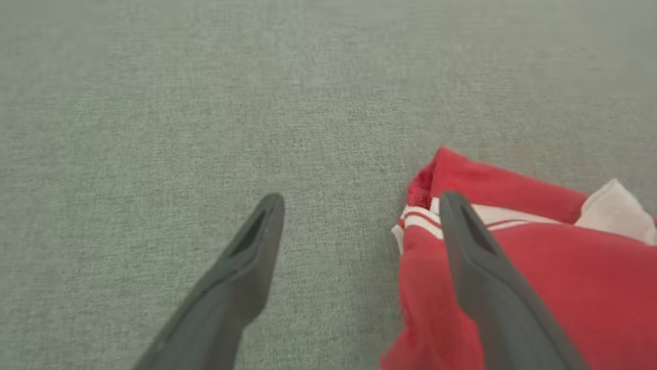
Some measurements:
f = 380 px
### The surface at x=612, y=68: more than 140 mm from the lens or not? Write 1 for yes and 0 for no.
1

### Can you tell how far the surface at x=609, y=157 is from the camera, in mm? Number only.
207

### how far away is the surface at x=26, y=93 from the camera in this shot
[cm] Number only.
21.3

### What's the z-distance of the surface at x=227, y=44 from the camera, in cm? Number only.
24.0

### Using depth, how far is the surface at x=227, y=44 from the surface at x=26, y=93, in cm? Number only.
11.1

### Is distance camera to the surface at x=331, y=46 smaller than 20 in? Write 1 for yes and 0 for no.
1

